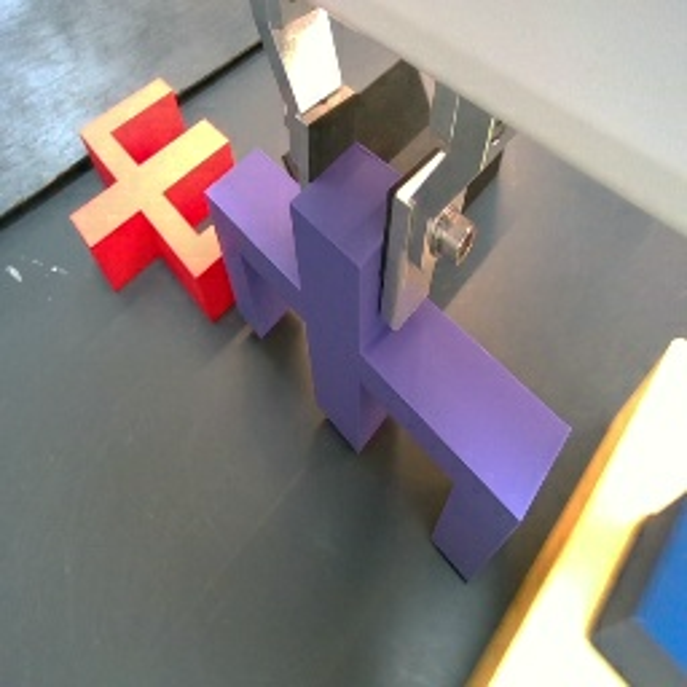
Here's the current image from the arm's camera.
Query: Quick check: how far is point [355, 344] from point [25, 406]?
1. 59 millimetres
2. 108 millimetres
3. 360 millimetres
4. 198 millimetres
Result: 4
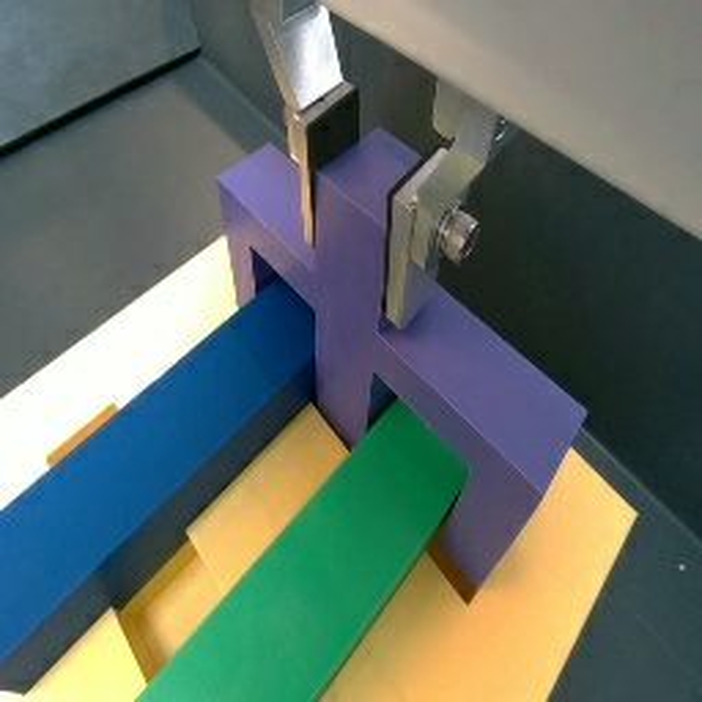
Query: Quick check: how far is point [662, 615] from point [478, 305]?
1. 165 millimetres
2. 95 millimetres
3. 55 millimetres
4. 31 millimetres
Result: 1
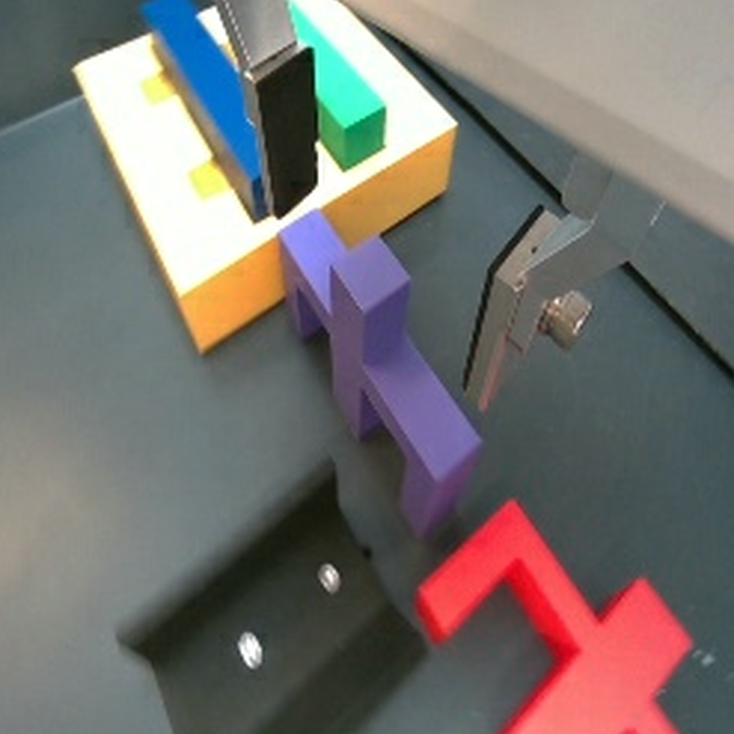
Query: Quick check: how far is point [197, 595] from point [322, 566]?
1. 71 millimetres
2. 15 millimetres
3. 154 millimetres
4. 33 millimetres
Result: 1
